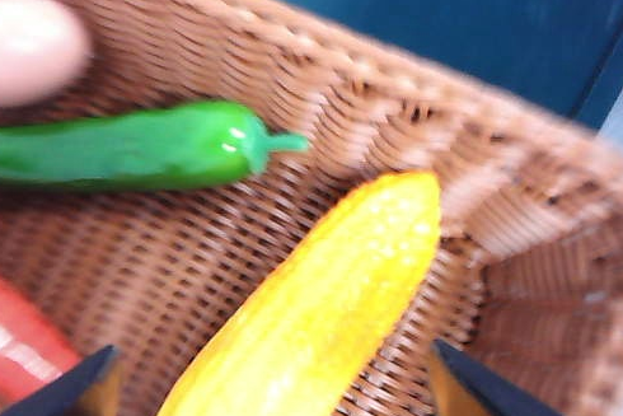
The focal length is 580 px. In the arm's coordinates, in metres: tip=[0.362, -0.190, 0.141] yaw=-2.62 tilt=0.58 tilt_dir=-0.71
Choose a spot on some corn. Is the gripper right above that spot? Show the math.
Corn: pixel (298, 346)
Where the gripper would land: (323, 347)
Error right in the picture ≈ -0.008 m
Error up in the picture ≈ 0.000 m
Picture right, in the arm's axes = (cos(yaw), sin(yaw)) = (cos(-2.62), sin(-2.62)) = (-0.867, -0.498)
Picture up, in the arm's axes = (-sin(yaw), cos(yaw)) = (0.498, -0.867)
Move = error right × picture right + error up × picture up = -0.008 × (-0.867, -0.498) + 0.000 × (0.498, -0.867) = (0.007, 0.004) m
Goal = tip + move = (0.362, -0.190) + (0.007, 0.004) = (0.369, -0.186) m
Length of the move = √(0.007² + 0.004²) = 0.008 m
Lined up (within 0.02 m)? 0.008 < 0.02, so yes
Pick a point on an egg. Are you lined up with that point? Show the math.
Egg: pixel (12, 46)
Where the gripper would land: (323, 347)
Error right in the picture ≈ -0.117 m
Error up in the picture ≈ 0.114 m
Picture right, in the arm's axes = (cos(yaw), sin(yaw)) = (cos(-2.62), sin(-2.62)) = (-0.867, -0.498)
Picture up, in the arm's axes = (-sin(yaw), cos(yaw)) = (0.498, -0.867)
Move = error right × picture right + error up × picture up = -0.117 × (-0.867, -0.498) + 0.114 × (0.498, -0.867) = (0.158, -0.041) m
Goal = tip + move = (0.362, -0.190) + (0.158, -0.041) = (0.520, -0.231) m
Length of the move = √(0.158² + (-0.041)²) = 0.163 m
Lined up (within 0.02 m)? 0.163 ≥ 0.02, so no
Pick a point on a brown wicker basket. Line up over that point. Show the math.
Brown wicker basket: pixel (521, 206)
Where the gripper would land: (323, 347)
Error right in the picture ≈ 0.065 m
Error up in the picture ≈ 0.045 m
Picture right, in the arm's axes = (cos(yaw), sin(yaw)) = (cos(-2.62), sin(-2.62)) = (-0.867, -0.498)
Picture up, in the arm's axes = (-sin(yaw), cos(yaw)) = (0.498, -0.867)
Move = error right × picture right + error up × picture up = 0.065 × (-0.867, -0.498) + 0.045 × (0.498, -0.867) = (-0.034, -0.071) m
Goal = tip + move = (0.362, -0.190) + (-0.034, -0.071) = (0.328, -0.261) m
Length of the move = √((-0.034)² + (-0.071)²) = 0.079 m
Lined up already (within 0.02 m)? 0.079 ≥ 0.02, so no
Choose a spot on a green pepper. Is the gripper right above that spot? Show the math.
Green pepper: pixel (101, 149)
Where the gripper would land: (323, 347)
Error right in the picture ≈ -0.084 m
Error up in the picture ≈ 0.074 m
Picture right, in the arm's axes = (cos(yaw), sin(yaw)) = (cos(-2.62), sin(-2.62)) = (-0.867, -0.498)
Picture up, in the arm's axes = (-sin(yaw), cos(yaw)) = (0.498, -0.867)
Move = error right × picture right + error up × picture up = -0.084 × (-0.867, -0.498) + 0.074 × (0.498, -0.867) = (0.110, -0.022) m
Goal = tip + move = (0.362, -0.190) + (0.110, -0.022) = (0.472, -0.212) m
Length of the move = √(0.110² + (-0.022)²) = 0.112 m
Lined up (within 0.02 m)? 0.112 ≥ 0.02, so no
